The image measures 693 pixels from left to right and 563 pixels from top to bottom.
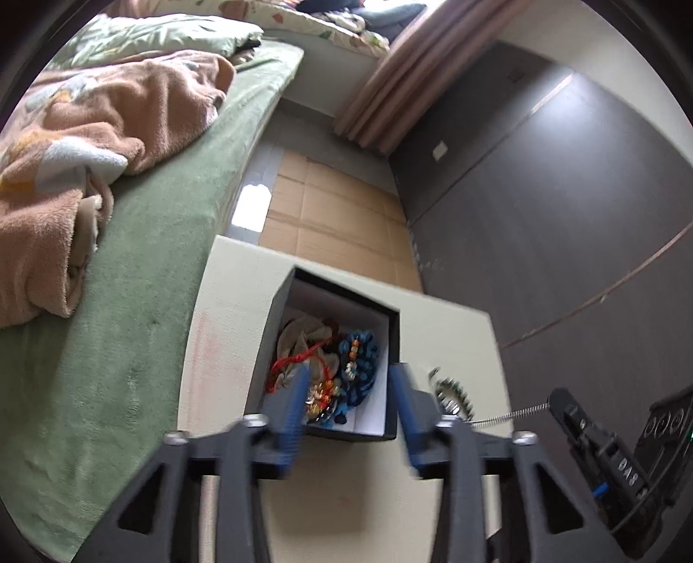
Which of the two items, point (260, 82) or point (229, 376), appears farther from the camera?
point (260, 82)

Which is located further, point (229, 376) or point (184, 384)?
point (229, 376)

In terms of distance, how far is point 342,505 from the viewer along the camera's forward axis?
17.8 cm

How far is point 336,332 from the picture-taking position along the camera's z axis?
0.24 meters

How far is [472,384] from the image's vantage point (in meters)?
0.33

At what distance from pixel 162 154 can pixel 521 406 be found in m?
0.94

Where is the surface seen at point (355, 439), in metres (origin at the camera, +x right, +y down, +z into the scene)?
(0.006, 0.108, 0.189)

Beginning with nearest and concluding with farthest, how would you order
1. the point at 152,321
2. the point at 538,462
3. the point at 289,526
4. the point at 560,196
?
the point at 538,462 < the point at 289,526 < the point at 152,321 < the point at 560,196

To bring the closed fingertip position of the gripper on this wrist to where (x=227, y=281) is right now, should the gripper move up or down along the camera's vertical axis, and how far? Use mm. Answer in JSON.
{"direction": "up", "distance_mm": 52}

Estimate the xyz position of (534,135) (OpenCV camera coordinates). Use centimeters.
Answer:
(68.8, -61.5, 66.4)

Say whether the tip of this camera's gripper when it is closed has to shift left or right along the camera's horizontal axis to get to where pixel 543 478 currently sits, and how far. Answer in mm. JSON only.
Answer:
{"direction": "right", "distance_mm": 56}

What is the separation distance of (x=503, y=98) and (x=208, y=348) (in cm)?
137.9

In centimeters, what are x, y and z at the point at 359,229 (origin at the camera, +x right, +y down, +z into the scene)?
(4.4, -29.8, 108.0)

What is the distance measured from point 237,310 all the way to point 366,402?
5.44 inches

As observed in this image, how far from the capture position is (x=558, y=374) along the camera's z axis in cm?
53.0

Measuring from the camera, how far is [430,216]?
1147 millimetres

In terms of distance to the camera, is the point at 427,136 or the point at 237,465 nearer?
the point at 237,465

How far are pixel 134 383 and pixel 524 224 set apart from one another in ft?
3.20

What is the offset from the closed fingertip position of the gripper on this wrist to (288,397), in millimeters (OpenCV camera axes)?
(-22, 1, -38)

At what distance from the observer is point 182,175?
0.802ft

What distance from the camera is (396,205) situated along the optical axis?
1.34m

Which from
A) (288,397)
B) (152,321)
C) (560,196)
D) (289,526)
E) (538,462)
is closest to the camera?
(538,462)

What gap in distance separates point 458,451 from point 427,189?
1.32 m

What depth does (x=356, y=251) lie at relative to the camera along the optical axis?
1.01 meters

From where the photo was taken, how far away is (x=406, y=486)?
21.5 cm

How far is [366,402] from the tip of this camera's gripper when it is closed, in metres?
0.11

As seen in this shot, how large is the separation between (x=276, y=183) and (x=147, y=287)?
0.92 m
